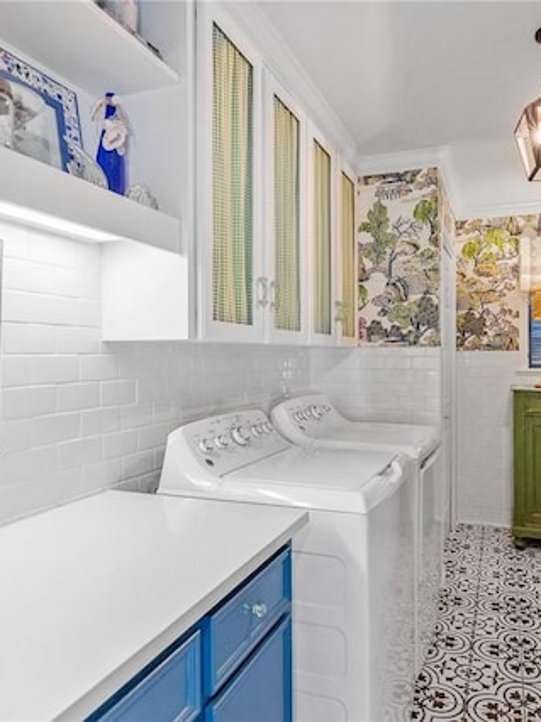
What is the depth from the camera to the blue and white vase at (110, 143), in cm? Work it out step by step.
Opposite edges: (113, 92), (111, 191)
Physical size parallel to the image plane ≈ 26.0 cm
Apparent size = √((113 - 111)² + (191 - 92)²) = 99 px
Focal length ≈ 560 px
Depth = focal length × physical size / apparent size = 560 × 26.0 / 99 = 147.1 cm
